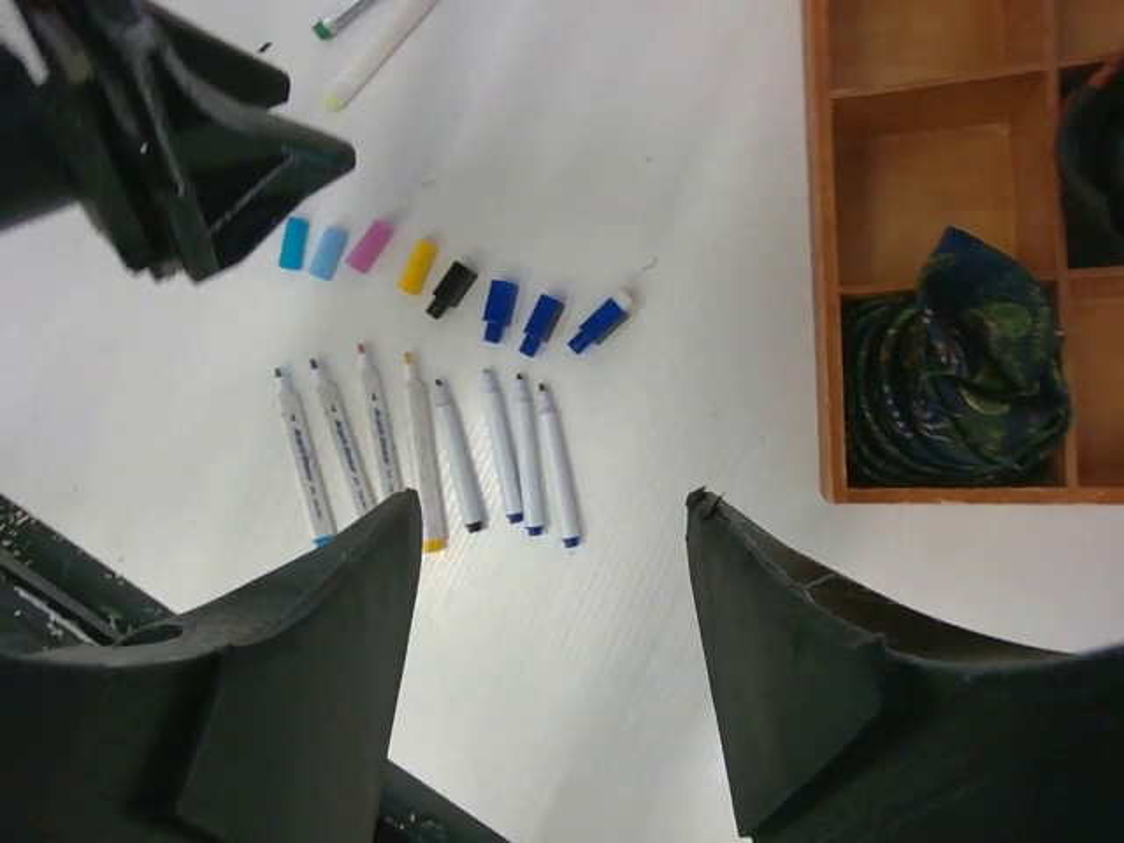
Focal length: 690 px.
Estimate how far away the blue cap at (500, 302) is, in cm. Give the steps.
Real span ≈ 3.3 cm
Edge pixels: (491, 341), (506, 281)
Span in the image = √((506 - 491)² + (341 - 281)²) = 62 px
Distance = focal length · real span / span in the image = 690 · 3.3 / 62 = 36.7 cm
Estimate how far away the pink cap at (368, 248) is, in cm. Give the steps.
Real span ≈ 3.2 cm
Edge pixels: (355, 267), (388, 221)
Span in the image = √((388 - 355)² + (267 - 221)²) = 57 px
Distance = focal length · real span / span in the image = 690 · 3.2 / 57 = 38.7 cm
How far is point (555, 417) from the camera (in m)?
0.366
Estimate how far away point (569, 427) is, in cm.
36.4
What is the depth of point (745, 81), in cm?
34.7
